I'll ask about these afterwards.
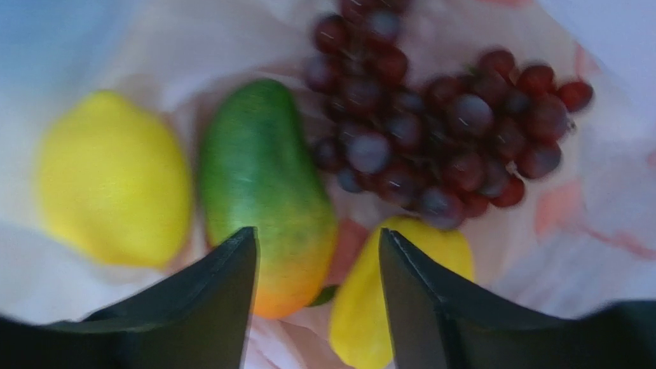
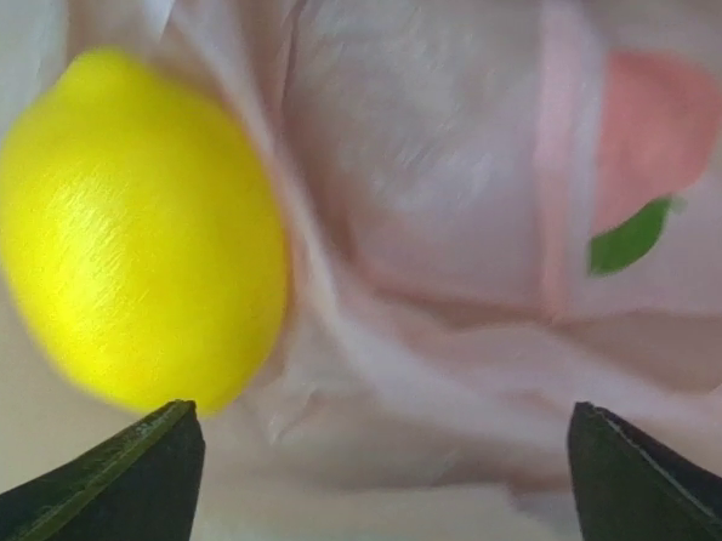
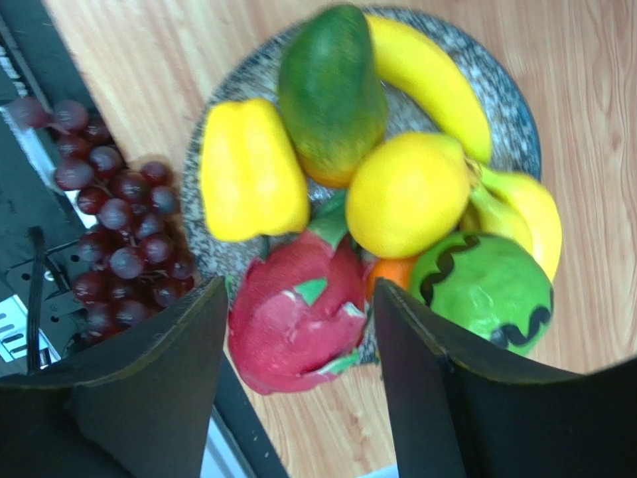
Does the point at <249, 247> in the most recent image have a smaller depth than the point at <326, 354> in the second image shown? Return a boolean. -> false
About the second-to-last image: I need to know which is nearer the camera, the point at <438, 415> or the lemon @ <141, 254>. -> the lemon @ <141, 254>
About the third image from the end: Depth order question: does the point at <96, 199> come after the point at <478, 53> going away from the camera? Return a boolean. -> false
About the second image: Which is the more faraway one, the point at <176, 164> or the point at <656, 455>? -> the point at <176, 164>
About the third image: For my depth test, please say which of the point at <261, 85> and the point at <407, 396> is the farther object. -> the point at <261, 85>
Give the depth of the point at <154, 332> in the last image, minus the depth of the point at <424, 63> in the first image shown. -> -139 millimetres
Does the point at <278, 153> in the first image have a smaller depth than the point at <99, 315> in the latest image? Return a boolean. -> true
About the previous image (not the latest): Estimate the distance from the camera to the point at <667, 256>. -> 227 millimetres
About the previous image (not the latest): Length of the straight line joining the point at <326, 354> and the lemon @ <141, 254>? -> 82 millimetres
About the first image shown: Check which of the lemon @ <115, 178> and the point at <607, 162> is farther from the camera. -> the point at <607, 162>
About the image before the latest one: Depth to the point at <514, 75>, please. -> 212 millimetres
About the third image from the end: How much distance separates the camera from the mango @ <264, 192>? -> 190 millimetres
